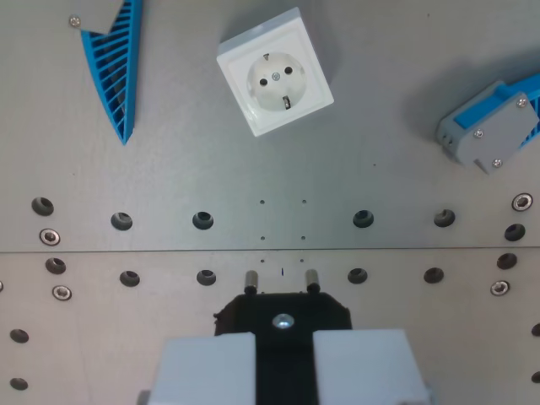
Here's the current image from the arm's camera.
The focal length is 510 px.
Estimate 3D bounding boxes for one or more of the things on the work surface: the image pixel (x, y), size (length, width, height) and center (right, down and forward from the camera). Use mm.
1. white power socket: [272, 70], [62, 59, 52], [3, -93, 362] mm

